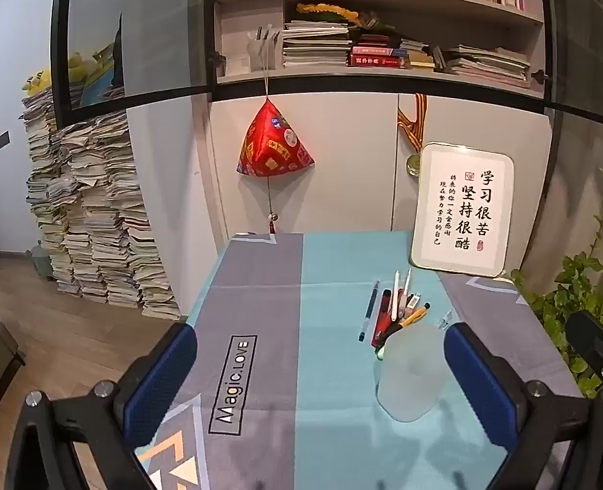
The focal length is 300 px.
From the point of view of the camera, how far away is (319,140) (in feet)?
2.496

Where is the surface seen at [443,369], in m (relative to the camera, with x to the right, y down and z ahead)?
(0.131, 0.118, 0.238)

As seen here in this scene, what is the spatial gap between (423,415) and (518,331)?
0.223 m

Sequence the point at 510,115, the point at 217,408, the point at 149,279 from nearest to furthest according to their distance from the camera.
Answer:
the point at 217,408 < the point at 510,115 < the point at 149,279

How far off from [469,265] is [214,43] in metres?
0.842

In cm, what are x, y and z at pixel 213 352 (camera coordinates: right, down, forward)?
(-12.8, 15.3, 39.2)

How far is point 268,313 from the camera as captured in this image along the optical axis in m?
0.460

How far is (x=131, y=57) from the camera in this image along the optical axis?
60.7 cm

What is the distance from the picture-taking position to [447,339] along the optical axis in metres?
0.102

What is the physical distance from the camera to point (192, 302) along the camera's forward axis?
1044 mm

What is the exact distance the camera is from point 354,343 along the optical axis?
0.398 m

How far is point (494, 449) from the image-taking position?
0.717 feet

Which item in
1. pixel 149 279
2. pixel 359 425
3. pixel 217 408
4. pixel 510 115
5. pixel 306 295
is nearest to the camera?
pixel 359 425

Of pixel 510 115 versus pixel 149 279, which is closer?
pixel 510 115

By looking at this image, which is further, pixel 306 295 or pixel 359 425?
pixel 306 295

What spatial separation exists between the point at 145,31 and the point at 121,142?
392 millimetres

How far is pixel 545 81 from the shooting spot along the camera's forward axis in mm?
571

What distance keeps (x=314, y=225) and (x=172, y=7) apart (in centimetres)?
76.8

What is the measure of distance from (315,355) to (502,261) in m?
0.390

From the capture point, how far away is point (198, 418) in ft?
0.978

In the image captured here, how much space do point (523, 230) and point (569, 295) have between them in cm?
42.3

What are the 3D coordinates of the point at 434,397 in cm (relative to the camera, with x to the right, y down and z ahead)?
(13.8, 16.4, 26.3)

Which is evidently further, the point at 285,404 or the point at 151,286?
the point at 151,286
